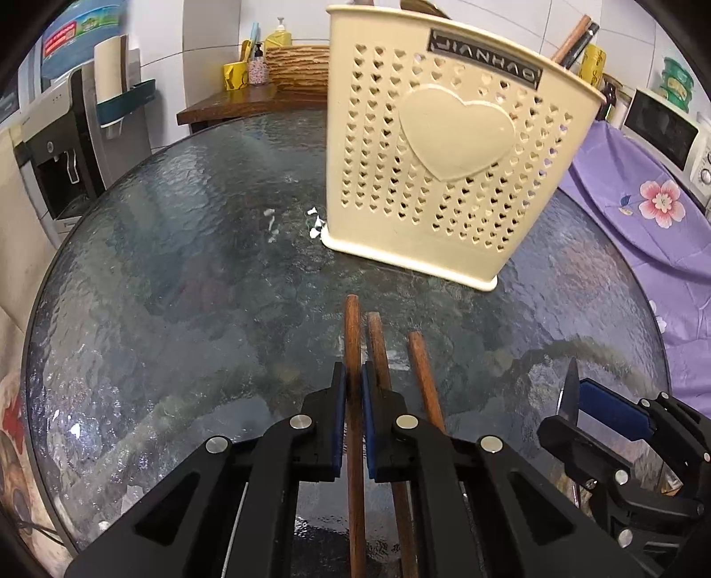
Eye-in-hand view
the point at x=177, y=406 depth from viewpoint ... 4.4 in
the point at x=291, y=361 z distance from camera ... 5.4 in
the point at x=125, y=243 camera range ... 6.9 in
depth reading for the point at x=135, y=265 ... 6.4 in
